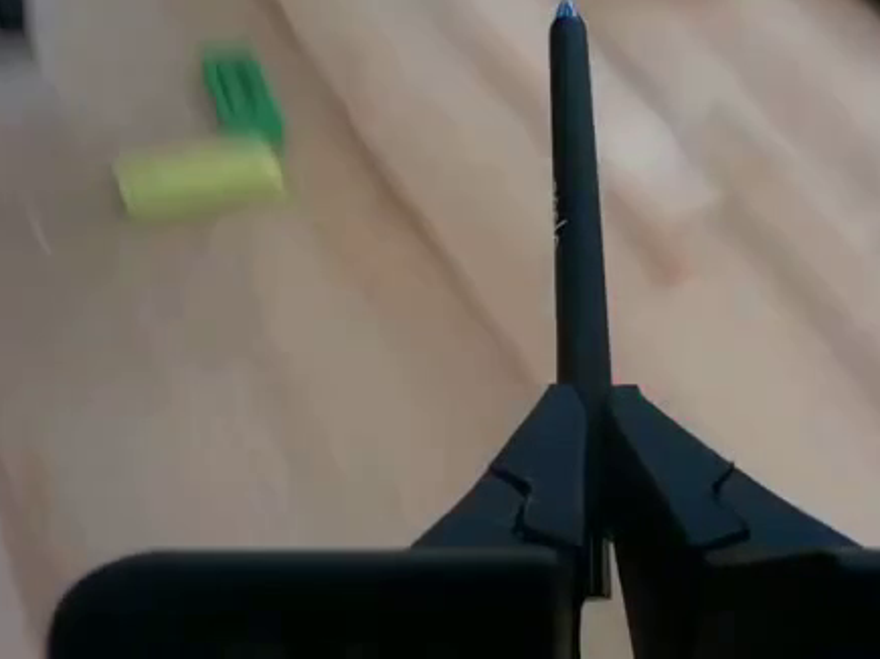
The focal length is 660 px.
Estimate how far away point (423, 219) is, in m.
0.24
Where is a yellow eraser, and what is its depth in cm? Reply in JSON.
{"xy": [201, 176], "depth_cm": 21.6}
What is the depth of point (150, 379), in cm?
18.1
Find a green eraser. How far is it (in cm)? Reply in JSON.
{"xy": [249, 116], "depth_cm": 23.7}
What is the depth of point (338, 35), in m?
0.28
